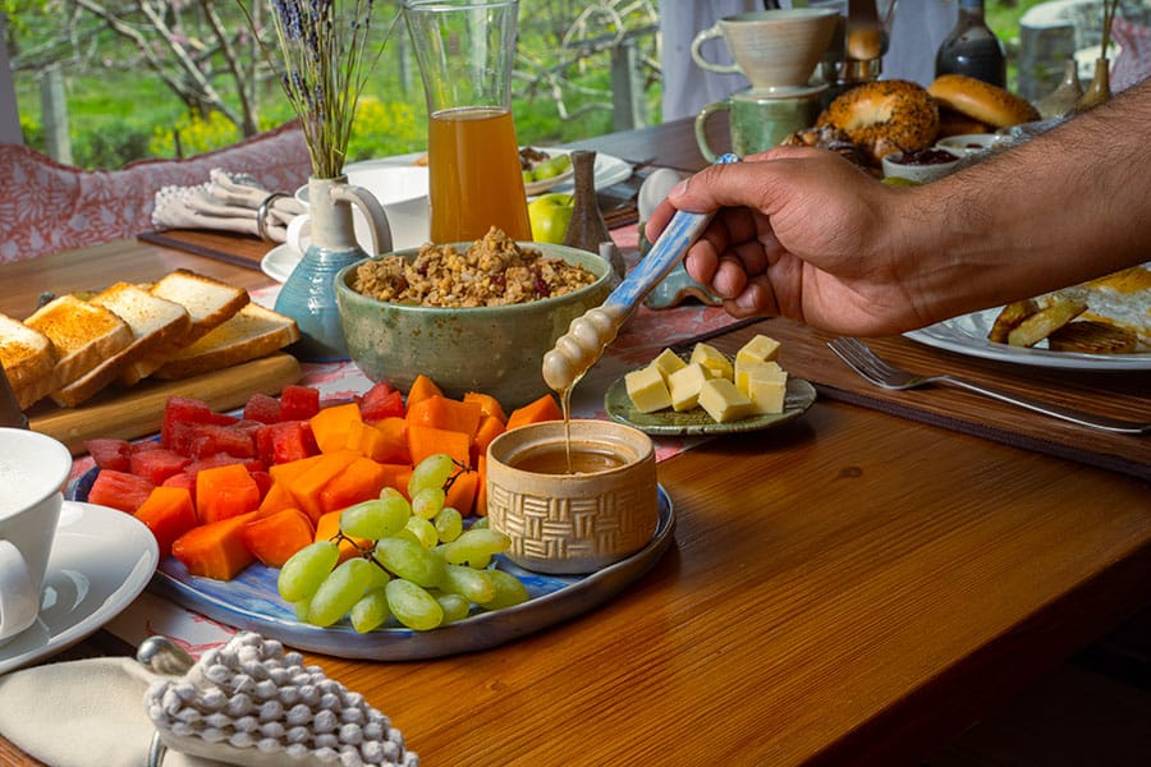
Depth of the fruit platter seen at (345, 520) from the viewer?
About 101.1 cm
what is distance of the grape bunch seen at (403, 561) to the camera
About 98.2 cm
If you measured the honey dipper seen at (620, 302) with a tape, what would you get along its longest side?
About 16.8 cm
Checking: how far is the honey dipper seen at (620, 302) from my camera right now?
About 115.8 cm
